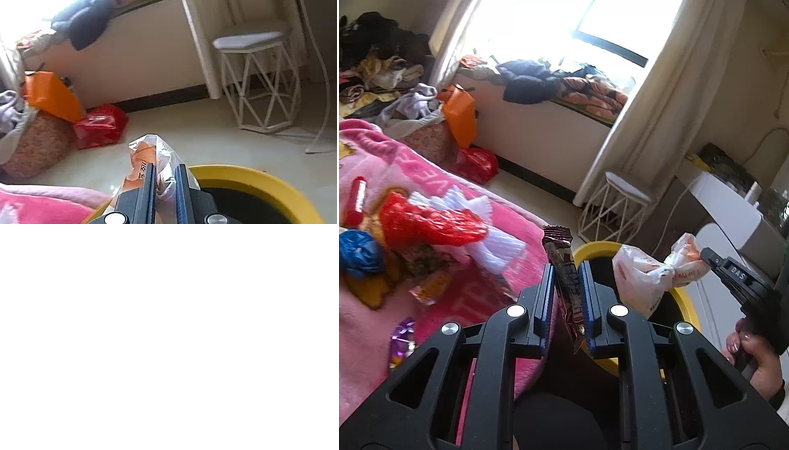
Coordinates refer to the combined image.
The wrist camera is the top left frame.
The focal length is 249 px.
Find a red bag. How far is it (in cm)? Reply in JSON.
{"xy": [100, 125], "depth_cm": 148.5}
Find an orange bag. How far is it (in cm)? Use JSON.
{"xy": [49, 95], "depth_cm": 144.0}
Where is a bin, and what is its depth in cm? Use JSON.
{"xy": [288, 192], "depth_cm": 20.9}
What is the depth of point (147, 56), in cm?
147.4
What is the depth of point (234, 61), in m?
1.038
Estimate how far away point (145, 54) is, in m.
1.465
